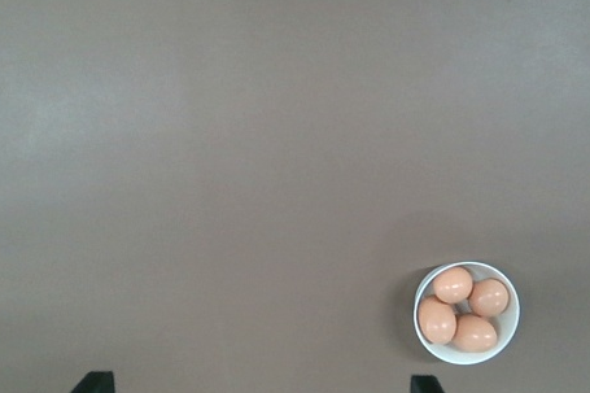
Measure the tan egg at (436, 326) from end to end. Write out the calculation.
Physical size ≈ 4.7 cm
Endpoints: (436, 300), (436, 343)
Apparent size = 343 - 300 = 43 px
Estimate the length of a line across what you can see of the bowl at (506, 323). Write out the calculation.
Physical size ≈ 11.6 cm
Endpoints: (466, 261), (466, 363)
Apparent size = 363 - 261 = 102 px
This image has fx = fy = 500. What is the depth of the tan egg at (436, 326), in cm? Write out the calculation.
Depth = focal length × physical size / apparent size = 500 × 4.7 / 43 = 54.7 cm
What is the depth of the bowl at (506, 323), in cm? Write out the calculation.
Depth = focal length × physical size / apparent size = 500 × 11.6 / 102 = 56.9 cm
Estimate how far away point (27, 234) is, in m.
0.592
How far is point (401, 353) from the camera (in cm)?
60.9
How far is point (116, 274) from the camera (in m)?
0.598
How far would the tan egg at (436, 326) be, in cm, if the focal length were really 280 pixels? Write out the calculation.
Depth = focal length × physical size / apparent size = 280 × 4.7 / 43 = 30.6 cm
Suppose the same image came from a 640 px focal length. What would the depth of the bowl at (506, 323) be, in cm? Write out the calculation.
Depth = focal length × physical size / apparent size = 640 × 11.6 / 102 = 72.8 cm
